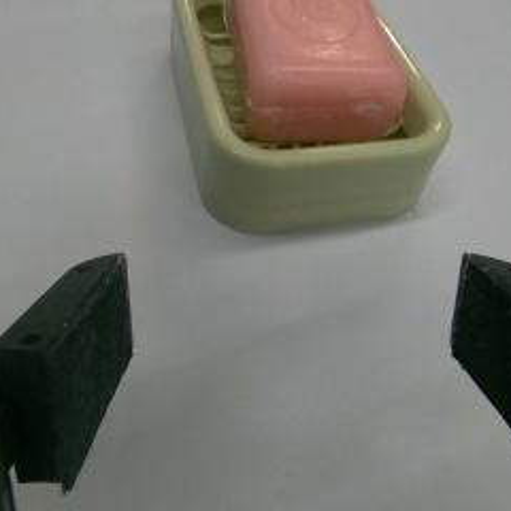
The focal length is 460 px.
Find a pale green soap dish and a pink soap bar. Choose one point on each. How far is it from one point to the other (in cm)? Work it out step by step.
Pale green soap dish: at (275, 188), depth ≈ 14.8 cm
Pink soap bar: at (322, 75), depth ≈ 14.6 cm
Gap across the image ≈ 3.8 cm
Depth gap = 14.8 − 14.6 = 0.2 cm
Distance = √(gap across the image² + depth gap²) = √(3.8² + 0.2²) = 3.8 cm
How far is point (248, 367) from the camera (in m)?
0.14
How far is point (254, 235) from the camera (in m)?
0.17
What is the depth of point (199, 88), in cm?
15.6
